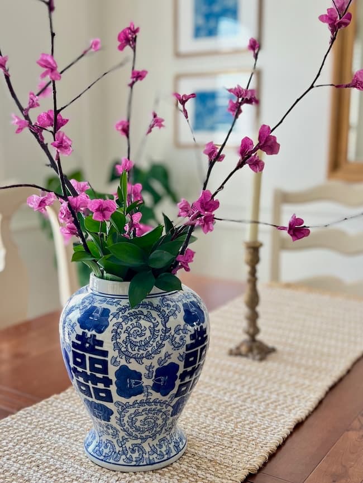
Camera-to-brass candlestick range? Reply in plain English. It's 6.4 ft away.
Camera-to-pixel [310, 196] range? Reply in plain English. It's 9.1 ft away.
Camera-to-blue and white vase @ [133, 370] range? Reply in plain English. It's 4.5 ft away.
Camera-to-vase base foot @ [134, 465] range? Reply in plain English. It's 4.6 ft away.
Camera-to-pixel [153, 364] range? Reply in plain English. It's 4.5 ft away.
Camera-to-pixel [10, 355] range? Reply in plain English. It's 6.4 ft away.
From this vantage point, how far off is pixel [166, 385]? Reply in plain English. The depth is 4.5 ft.
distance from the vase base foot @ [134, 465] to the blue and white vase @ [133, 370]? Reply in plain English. Around 0.6 ft.
